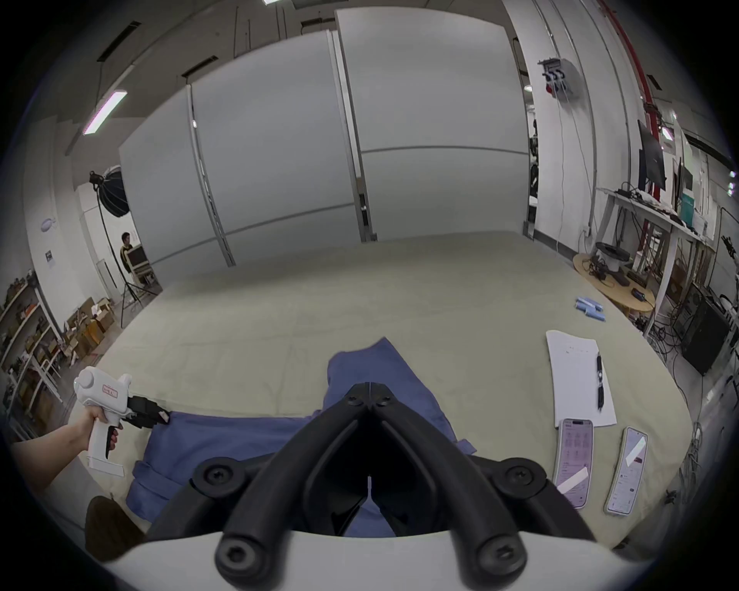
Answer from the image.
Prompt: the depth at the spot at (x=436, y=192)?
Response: Its depth is about 1208 millimeters.

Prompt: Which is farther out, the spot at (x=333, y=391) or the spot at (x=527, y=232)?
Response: The more distant is the spot at (x=527, y=232).

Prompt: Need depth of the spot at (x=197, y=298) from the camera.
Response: Roughly 760 millimeters from the viewpoint.

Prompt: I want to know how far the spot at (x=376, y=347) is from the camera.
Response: 434 millimeters, roughly.

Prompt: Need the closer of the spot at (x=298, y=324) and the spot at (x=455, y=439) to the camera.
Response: That would be the spot at (x=455, y=439).

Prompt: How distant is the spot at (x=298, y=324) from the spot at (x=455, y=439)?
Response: 428 millimeters or so.

